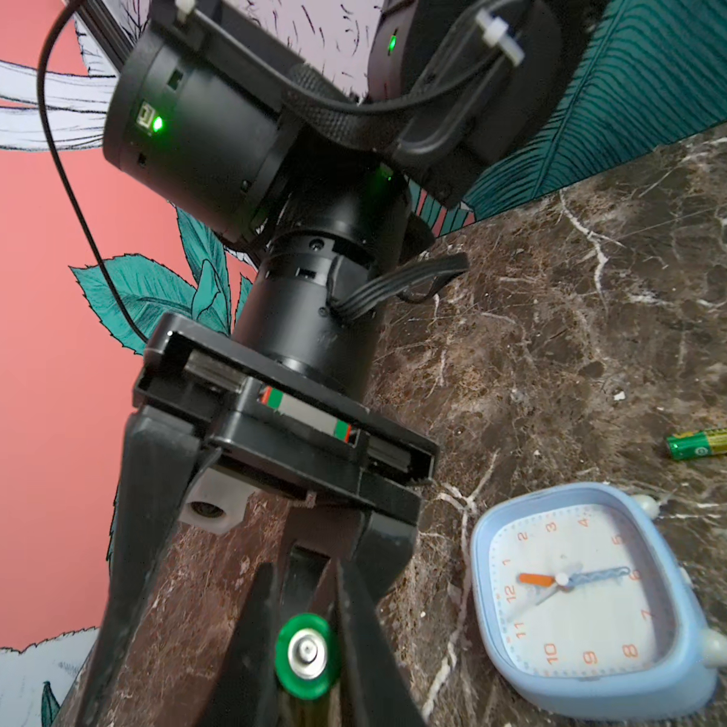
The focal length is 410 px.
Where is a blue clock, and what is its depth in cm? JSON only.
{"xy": [602, 642], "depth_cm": 18.4}
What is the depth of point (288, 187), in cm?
16.3
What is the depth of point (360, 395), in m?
0.147
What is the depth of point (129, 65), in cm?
12.6
